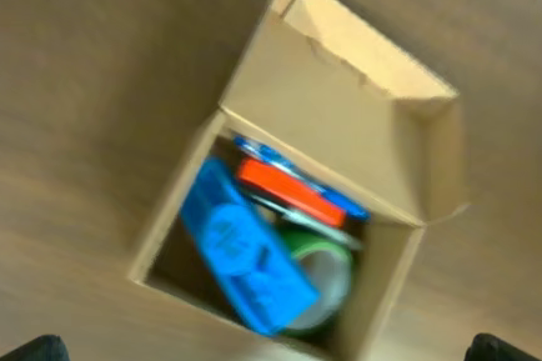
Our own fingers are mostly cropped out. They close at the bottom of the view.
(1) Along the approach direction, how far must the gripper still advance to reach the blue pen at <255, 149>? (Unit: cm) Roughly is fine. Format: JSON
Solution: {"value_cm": 24}
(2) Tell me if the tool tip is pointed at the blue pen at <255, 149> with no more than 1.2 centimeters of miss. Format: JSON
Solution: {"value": false}
